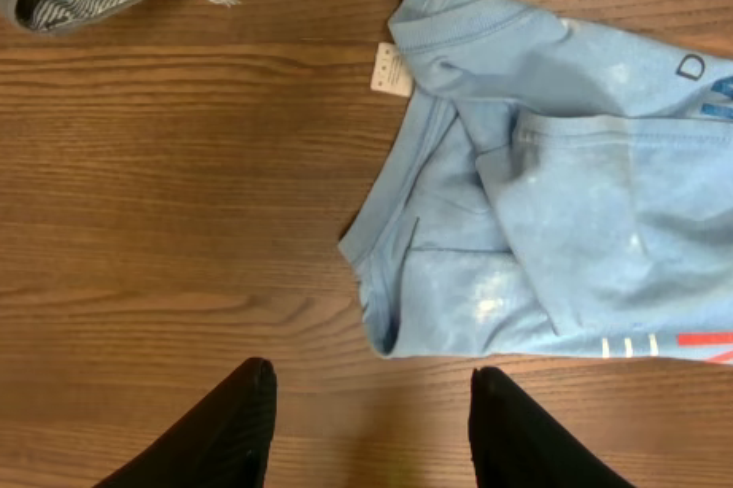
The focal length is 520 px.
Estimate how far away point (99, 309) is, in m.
0.362
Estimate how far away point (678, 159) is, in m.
0.288
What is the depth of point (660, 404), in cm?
35.0
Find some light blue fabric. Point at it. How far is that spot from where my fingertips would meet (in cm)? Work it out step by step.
Where the fingertips would meet: pixel (370, 385), depth: about 9.5 cm
Light blue fabric: pixel (622, 210), depth: about 30.3 cm
Forward = object depth - fingertip depth = 30.3 - 9.5 = 20.8 cm
Right of the fingertips: about 14.6 cm
Down from the fingertips: about -2.9 cm
Distance = sqrt(forward^2 + right^2 + down^2) = sqrt(20.8^2 + 14.6^2 + (-2.9)^2) = 25.6 cm
